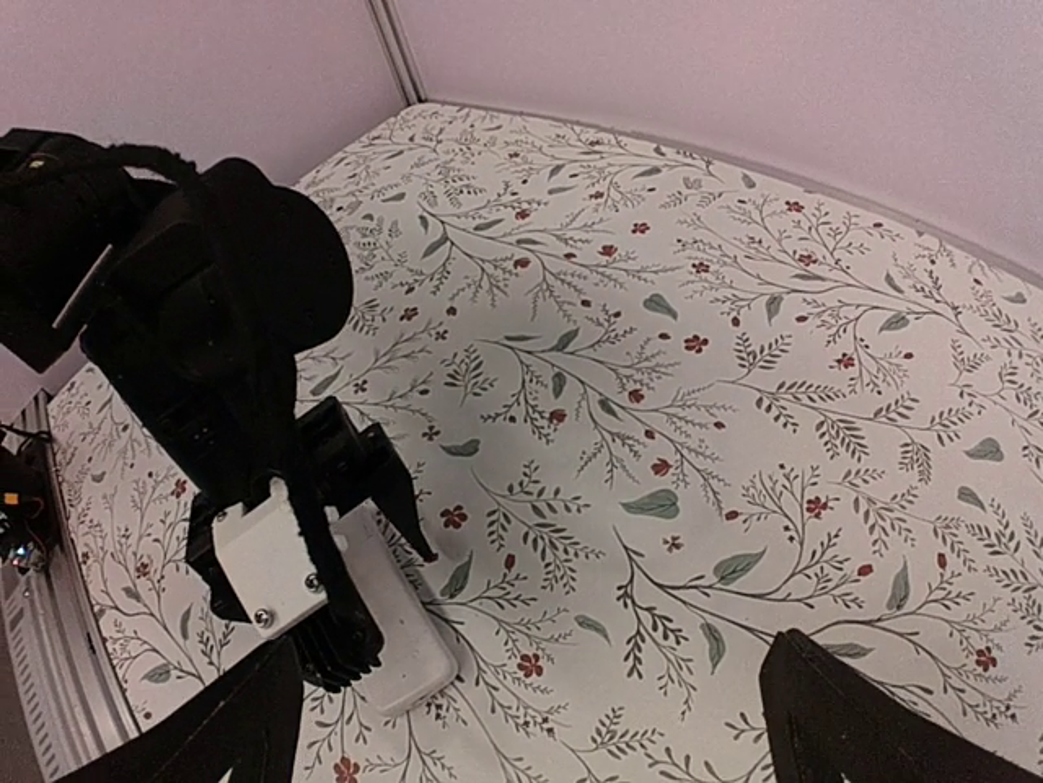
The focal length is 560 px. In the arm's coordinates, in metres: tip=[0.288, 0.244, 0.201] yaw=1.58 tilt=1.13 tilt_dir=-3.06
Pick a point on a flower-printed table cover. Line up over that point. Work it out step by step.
Flower-printed table cover: at (704, 408)
Going straight down, the gripper lands at: (594, 737)
Gap right in the image ≈ 0.086 m
Gap up in the image ≈ 0.188 m
Image right, in the arm's axes = (cos(yaw), sin(yaw)) = (cos(1.58), sin(1.58)) = (-0.009, 1.000)
Image up, in the arm's axes = (-sin(yaw), cos(yaw)) = (-1.000, -0.009)
Move = gap right × image right + gap up × image up = 0.086 × (-0.009, 1.000) + 0.188 × (-1.000, -0.009) = (-0.189, 0.084) m
New position = tip + move = (0.288, 0.244) + (-0.189, 0.084) = (0.099, 0.328) m
Distance to move = √((-0.189)² + 0.084²) = 0.207 m
Lined up to begin with (within 0.02 m)? 0.207 ≥ 0.02, so no
